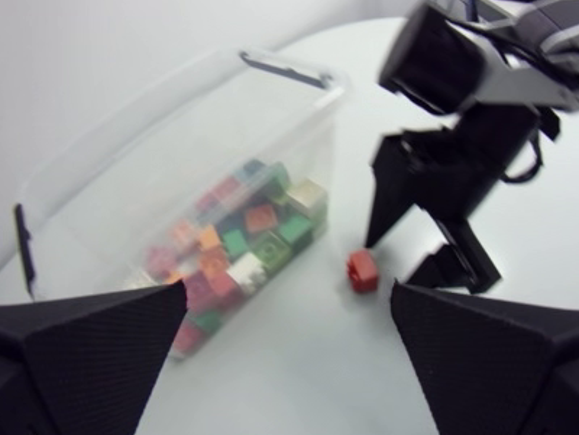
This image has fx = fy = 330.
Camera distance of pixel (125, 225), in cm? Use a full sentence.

Pixel (125, 225) is at a depth of 34.1 cm.

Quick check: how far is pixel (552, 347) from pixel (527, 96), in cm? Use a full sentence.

The distance separating pixel (552, 347) and pixel (527, 96) is roughly 18.5 cm.

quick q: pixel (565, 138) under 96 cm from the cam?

yes

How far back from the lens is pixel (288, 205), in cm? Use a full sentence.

Relative to the camera, pixel (288, 205) sits at a depth of 28.1 cm.

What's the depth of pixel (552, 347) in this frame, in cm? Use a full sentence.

The camera sees pixel (552, 347) at a depth of 4.0 cm.

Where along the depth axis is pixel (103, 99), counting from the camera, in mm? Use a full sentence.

Pixel (103, 99) lies at roughly 478 mm from the camera.

